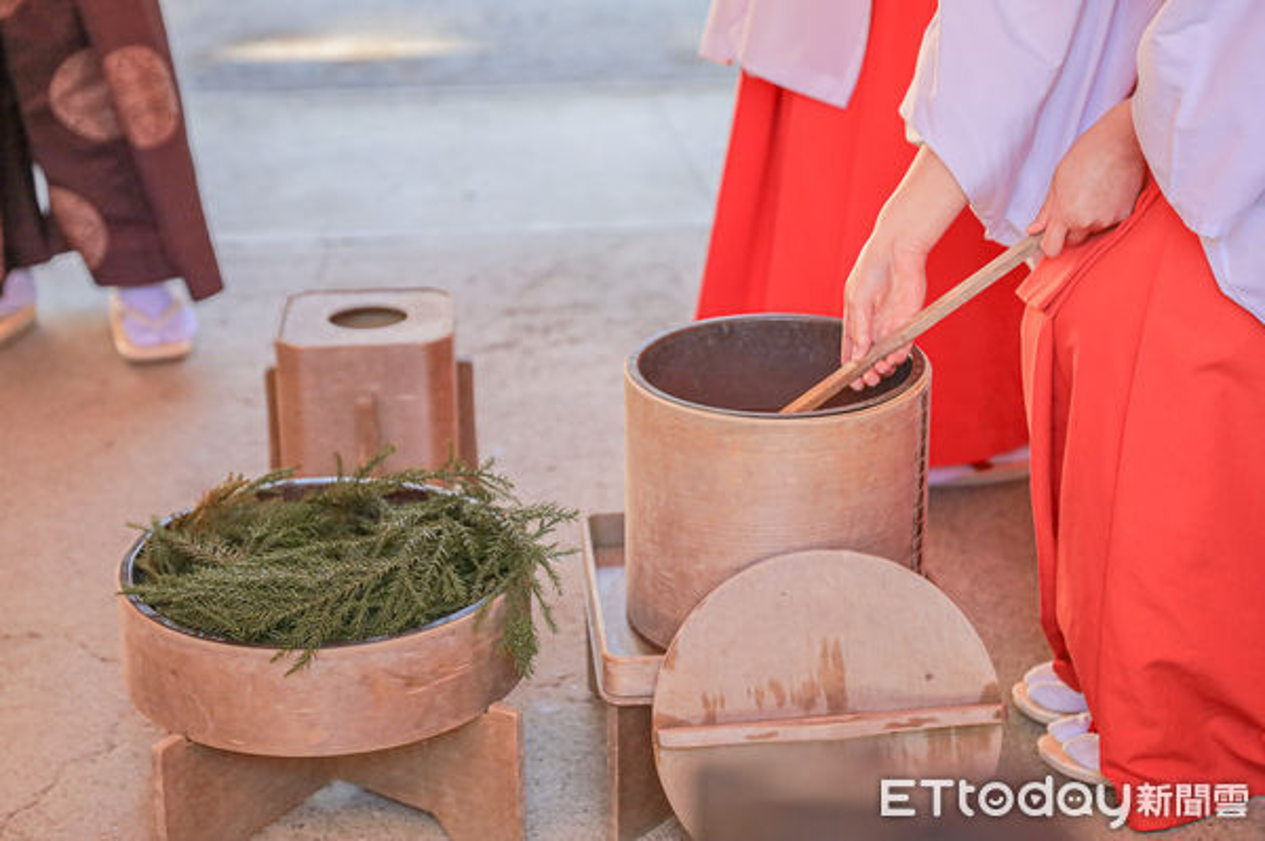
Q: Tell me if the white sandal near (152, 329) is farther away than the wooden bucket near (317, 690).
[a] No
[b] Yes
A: [b]
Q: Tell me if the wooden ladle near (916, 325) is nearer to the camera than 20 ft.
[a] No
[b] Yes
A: [b]
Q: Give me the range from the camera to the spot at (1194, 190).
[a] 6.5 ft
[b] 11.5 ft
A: [a]
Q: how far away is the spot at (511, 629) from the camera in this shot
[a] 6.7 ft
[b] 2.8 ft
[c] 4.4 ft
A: [a]
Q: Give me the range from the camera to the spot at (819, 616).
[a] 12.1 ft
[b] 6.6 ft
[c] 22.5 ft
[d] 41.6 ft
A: [b]
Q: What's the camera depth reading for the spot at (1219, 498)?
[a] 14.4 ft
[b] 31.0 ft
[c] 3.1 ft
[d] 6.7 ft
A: [d]
